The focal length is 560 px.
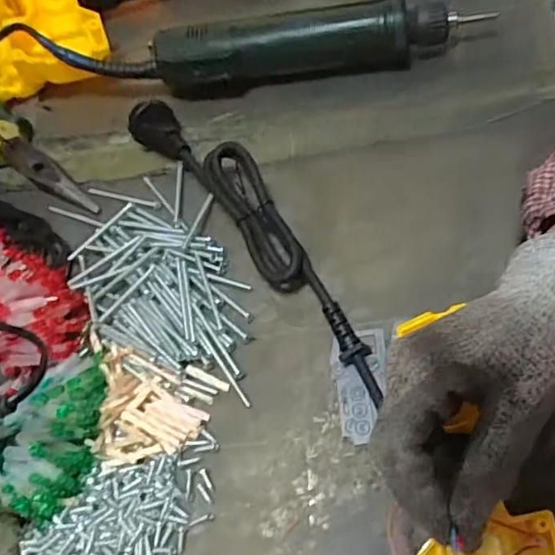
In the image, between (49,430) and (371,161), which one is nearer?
(49,430)

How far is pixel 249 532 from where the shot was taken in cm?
30.2

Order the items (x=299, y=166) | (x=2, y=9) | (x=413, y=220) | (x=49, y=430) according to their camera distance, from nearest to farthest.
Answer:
1. (x=49, y=430)
2. (x=413, y=220)
3. (x=299, y=166)
4. (x=2, y=9)

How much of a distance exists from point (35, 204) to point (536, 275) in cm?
34.9

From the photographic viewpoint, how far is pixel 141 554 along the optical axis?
30.5 centimetres

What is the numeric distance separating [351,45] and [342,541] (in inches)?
13.25

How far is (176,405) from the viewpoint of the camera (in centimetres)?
33.6

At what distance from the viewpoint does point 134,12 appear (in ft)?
1.753

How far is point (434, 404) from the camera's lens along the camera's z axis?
0.695 ft

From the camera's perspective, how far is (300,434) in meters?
0.320

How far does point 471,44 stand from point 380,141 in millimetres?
106

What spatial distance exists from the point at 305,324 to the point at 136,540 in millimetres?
157

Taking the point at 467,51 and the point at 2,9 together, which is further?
the point at 2,9

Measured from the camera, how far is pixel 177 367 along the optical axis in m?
0.347

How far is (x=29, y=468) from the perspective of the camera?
0.304 metres

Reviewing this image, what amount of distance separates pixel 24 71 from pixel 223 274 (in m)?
0.228

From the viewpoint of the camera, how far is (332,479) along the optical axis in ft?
0.998

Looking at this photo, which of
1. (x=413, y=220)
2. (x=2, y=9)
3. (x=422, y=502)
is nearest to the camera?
(x=422, y=502)

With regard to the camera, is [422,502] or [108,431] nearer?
[422,502]

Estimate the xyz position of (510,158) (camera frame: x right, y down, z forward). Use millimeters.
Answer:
(160, -81, 373)

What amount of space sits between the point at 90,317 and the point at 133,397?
0.073 metres

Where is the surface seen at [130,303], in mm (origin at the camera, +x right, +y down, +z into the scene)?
(-92, 18, 372)

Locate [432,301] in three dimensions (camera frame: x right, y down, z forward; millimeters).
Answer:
(98, 15, 339)
